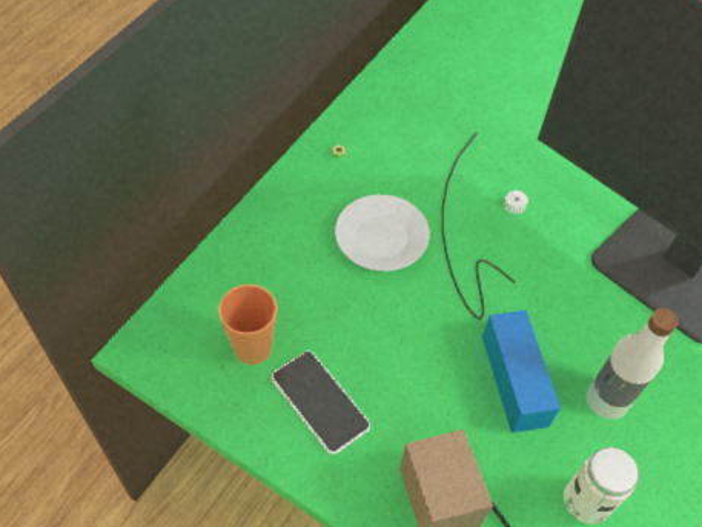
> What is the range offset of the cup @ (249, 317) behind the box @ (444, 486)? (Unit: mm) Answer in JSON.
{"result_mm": 182}
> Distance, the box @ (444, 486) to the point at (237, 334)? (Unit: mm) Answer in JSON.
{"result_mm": 334}
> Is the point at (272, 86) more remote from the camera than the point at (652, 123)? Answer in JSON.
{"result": true}
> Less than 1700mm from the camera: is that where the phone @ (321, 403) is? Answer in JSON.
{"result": true}
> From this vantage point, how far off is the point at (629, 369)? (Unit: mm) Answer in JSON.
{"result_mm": 1069}
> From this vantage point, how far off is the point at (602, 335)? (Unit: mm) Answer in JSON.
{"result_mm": 1256}
